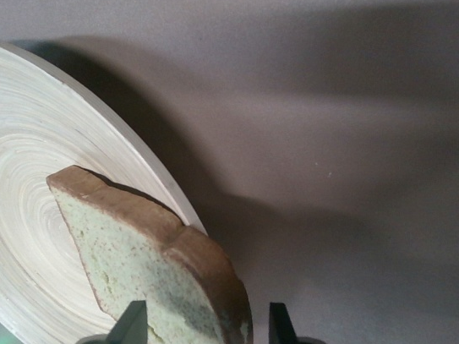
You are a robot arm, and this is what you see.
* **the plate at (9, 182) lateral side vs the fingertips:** Left.
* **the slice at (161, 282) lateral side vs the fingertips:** Left.
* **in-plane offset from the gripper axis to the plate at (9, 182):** 16.2 cm left and 6.3 cm up.
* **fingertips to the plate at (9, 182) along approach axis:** 10.1 cm.
